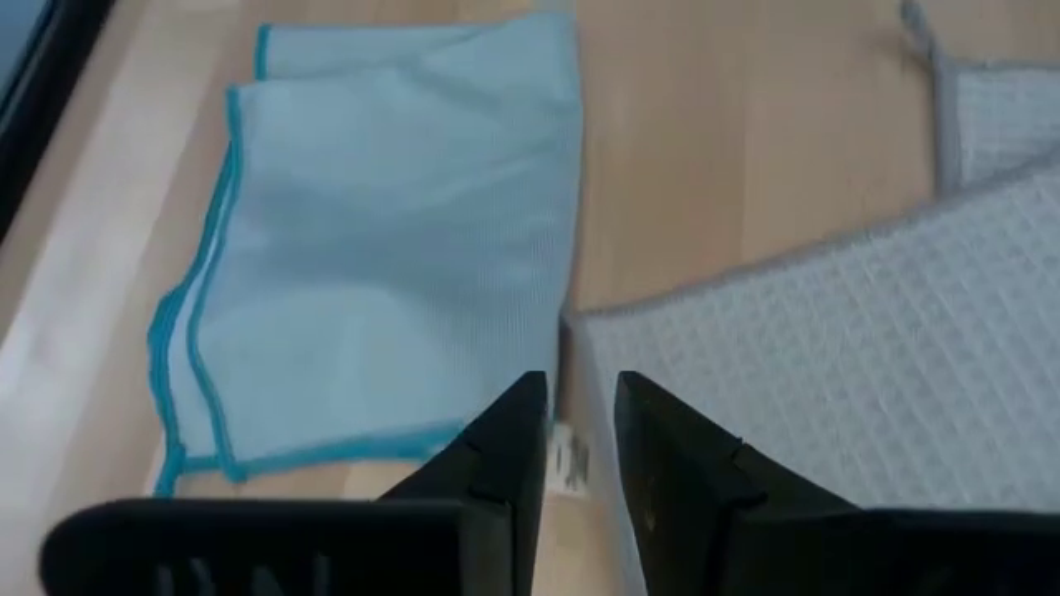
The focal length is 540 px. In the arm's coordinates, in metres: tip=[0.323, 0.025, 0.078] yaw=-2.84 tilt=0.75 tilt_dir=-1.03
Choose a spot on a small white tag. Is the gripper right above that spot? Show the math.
Small white tag: at (570, 464)
Going straight down, the gripper lands at: (616, 443)
Gap right in the picture ~ -0.017 m
Gap up in the picture ~ -0.006 m
Picture right, in the arm's axes = (cos(yaw), sin(yaw)) = (cos(-2.84), sin(-2.84)) = (-0.955, -0.297)
Picture up, in the arm's axes = (-sin(yaw), cos(yaw)) = (0.297, -0.955)
Move = gap right * picture right + gap up * picture up = -0.017 * (-0.955, -0.297) + (-0.006) * (0.297, -0.955) = (0.014, 0.011) m
Target = tip + move = (0.323, 0.025) + (0.014, 0.011) = (0.337, 0.036) m
Length of the move = sqrt(0.014**2 + 0.011**2) = 0.018 m
Lined up (within 0.02 m)? 0.018 < 0.02, so yes
